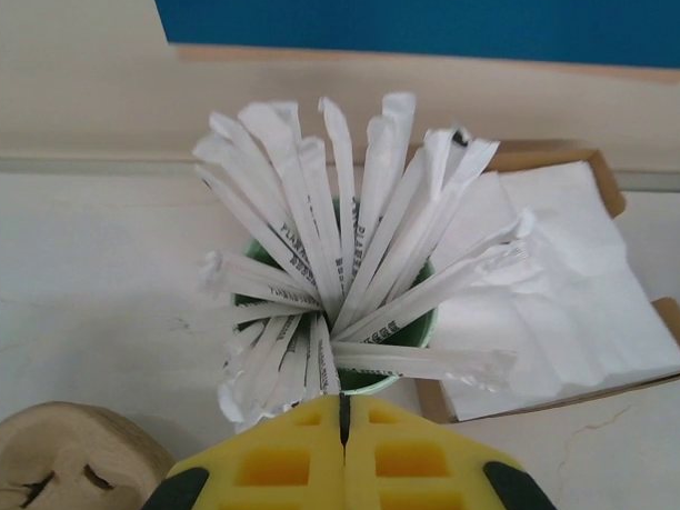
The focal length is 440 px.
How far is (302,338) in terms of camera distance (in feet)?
0.742

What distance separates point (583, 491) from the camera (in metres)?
0.337

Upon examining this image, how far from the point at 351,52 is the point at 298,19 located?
0.047 m

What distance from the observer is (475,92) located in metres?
0.365

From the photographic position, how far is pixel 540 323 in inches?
13.40

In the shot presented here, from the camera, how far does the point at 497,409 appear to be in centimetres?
30.2

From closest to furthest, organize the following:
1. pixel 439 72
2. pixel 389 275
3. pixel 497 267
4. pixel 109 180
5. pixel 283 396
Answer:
1. pixel 283 396
2. pixel 497 267
3. pixel 389 275
4. pixel 439 72
5. pixel 109 180

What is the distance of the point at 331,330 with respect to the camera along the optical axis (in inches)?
10.51

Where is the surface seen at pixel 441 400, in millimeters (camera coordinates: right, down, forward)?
(71, 102, 305)

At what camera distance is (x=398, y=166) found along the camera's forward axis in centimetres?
20.7

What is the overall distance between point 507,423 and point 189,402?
0.829 ft

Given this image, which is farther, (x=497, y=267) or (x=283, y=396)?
(x=497, y=267)

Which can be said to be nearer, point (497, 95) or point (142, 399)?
point (142, 399)

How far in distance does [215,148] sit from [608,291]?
0.338 meters

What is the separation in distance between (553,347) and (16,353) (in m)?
0.415

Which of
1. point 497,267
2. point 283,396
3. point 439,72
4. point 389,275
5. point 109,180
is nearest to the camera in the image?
point 283,396

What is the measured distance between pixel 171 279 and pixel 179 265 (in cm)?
1.4

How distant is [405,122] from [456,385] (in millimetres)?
196

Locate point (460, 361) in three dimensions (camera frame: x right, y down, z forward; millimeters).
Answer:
(46, 41, 167)

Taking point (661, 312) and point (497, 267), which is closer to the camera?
point (497, 267)

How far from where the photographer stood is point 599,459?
347mm

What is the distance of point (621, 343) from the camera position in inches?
13.41

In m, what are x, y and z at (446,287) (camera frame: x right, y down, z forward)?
(0.050, 0.015, 0.207)
